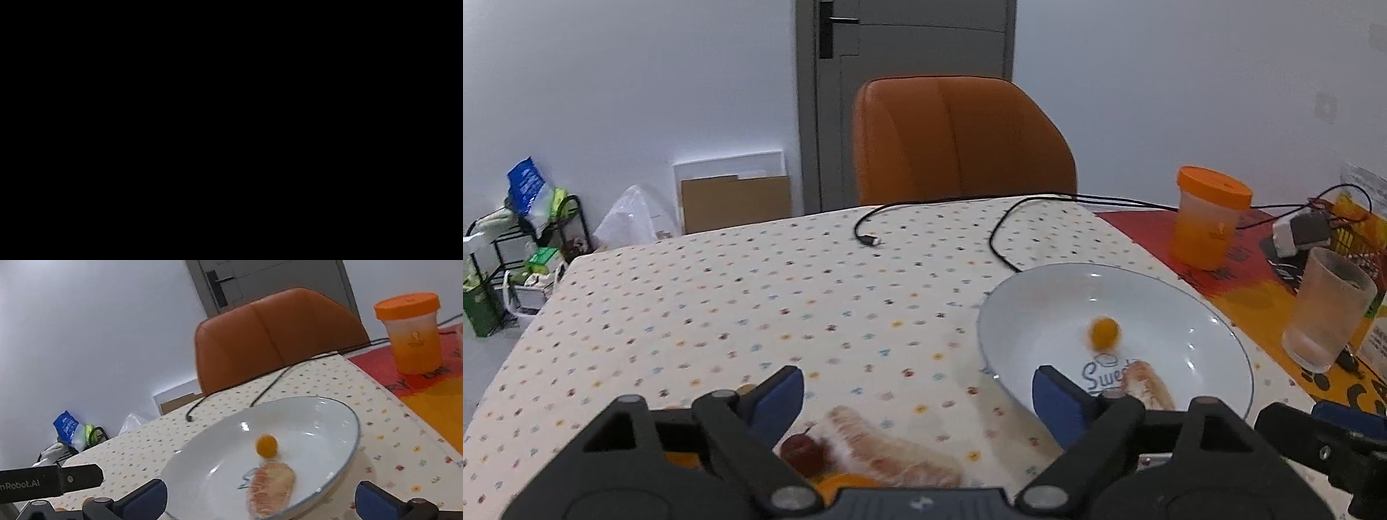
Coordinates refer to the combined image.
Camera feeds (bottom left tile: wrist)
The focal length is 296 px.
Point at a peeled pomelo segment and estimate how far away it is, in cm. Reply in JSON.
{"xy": [271, 492], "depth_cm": 24.3}
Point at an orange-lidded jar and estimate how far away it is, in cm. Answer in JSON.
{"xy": [411, 333], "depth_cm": 35.7}
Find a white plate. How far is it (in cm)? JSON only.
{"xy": [330, 423], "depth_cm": 30.0}
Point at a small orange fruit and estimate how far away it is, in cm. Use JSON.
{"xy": [266, 446], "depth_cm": 31.3}
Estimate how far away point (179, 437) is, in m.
0.480
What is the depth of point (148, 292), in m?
1.597
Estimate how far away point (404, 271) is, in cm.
100.5
